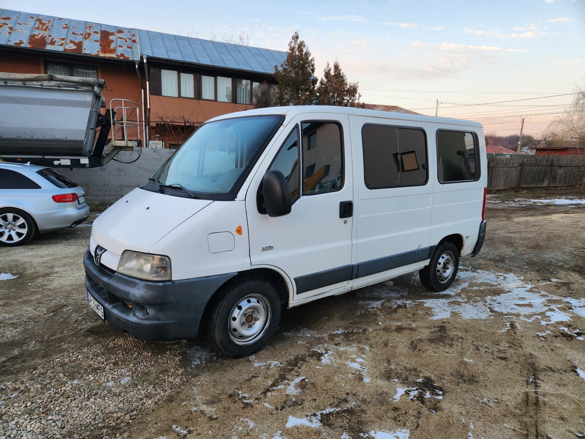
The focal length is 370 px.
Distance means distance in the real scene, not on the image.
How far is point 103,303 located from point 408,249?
127 inches

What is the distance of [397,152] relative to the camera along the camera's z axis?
13.3 feet

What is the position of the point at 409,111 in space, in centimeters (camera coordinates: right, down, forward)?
(836, -771, 2614)

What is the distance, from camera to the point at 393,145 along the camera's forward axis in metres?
4.01

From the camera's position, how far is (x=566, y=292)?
502cm

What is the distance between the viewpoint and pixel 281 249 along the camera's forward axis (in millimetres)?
3225

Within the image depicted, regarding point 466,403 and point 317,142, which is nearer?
point 466,403

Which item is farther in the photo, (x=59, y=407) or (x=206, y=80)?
(x=206, y=80)

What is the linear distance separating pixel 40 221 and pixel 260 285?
597 centimetres

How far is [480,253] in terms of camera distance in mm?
7086

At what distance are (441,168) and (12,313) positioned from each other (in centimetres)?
526

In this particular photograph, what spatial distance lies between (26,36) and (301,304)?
19.2 meters

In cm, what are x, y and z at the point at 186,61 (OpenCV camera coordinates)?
(-507, -751, 1752)

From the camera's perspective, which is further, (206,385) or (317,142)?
(317,142)

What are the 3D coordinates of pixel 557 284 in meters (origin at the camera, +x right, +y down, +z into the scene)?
(3.87, 0.95, 5.35)

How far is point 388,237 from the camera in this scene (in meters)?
4.06

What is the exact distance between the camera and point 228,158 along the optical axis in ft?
10.8

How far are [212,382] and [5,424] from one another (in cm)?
135

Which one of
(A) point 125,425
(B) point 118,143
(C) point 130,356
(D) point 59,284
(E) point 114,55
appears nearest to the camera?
(A) point 125,425

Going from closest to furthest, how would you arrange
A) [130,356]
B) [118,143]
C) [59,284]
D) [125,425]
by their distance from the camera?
[125,425]
[130,356]
[59,284]
[118,143]

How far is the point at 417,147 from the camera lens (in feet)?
14.0

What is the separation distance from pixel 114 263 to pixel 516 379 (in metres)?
3.44

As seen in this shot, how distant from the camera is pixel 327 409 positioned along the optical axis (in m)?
2.63
